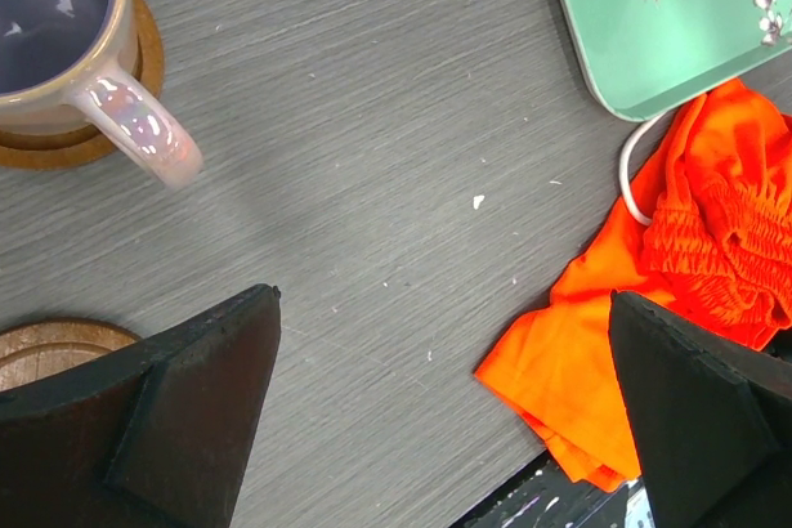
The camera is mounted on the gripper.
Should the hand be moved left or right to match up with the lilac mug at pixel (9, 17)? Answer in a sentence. Relative to the gripper, the lilac mug at pixel (9, 17) is on the left.
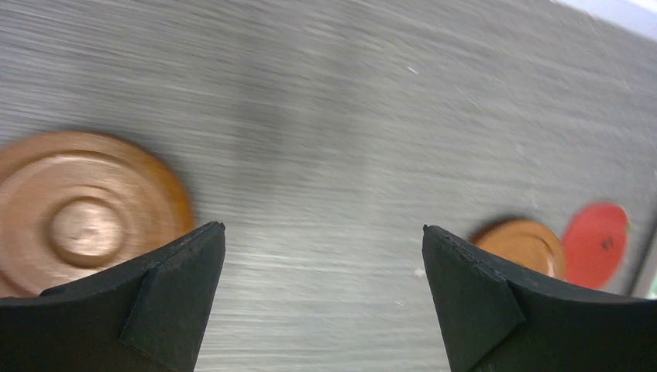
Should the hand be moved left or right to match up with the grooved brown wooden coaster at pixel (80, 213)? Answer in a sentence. Relative to the gripper, the grooved brown wooden coaster at pixel (80, 213) is on the left.
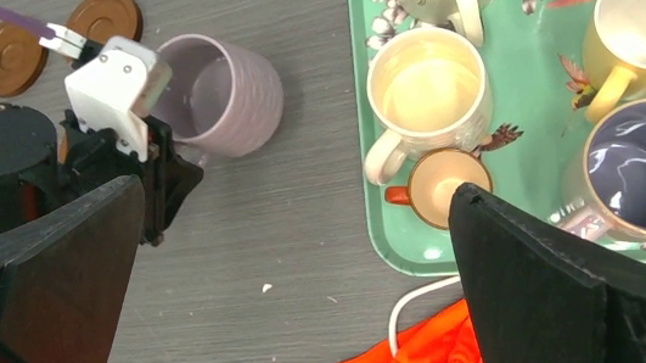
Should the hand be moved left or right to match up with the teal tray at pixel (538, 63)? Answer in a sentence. Relative to the gripper, the teal tray at pixel (538, 63) is on the right.
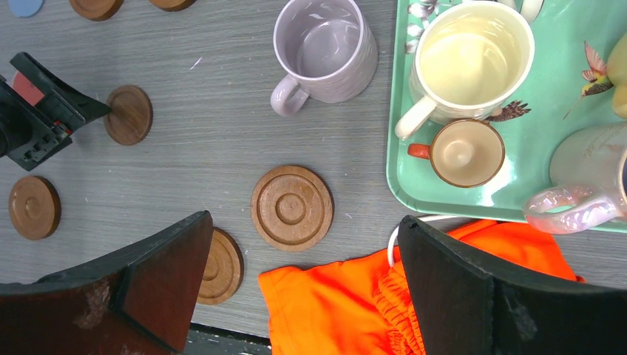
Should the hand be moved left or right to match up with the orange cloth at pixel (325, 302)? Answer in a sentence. Relative to the gripper, the orange cloth at pixel (325, 302) is on the right.
